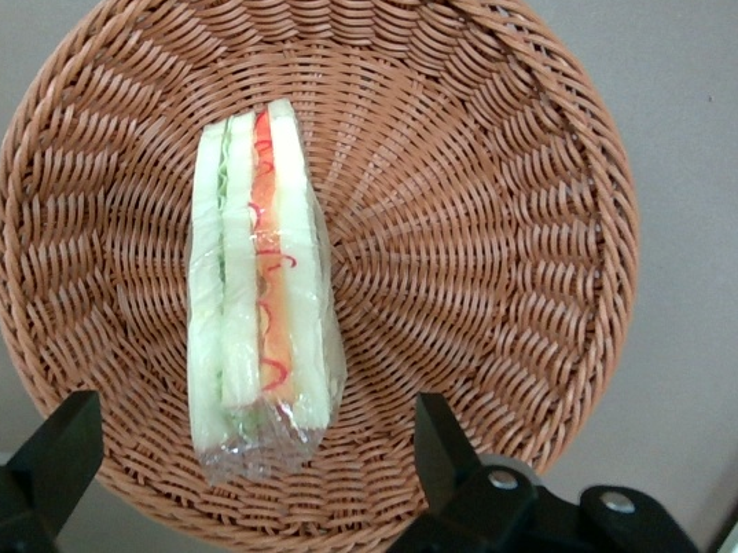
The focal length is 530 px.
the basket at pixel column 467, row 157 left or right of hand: Right
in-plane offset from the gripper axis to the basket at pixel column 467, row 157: Right by 9.6 cm, up by 7.0 cm
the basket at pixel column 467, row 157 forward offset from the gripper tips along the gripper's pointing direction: 11.7 cm
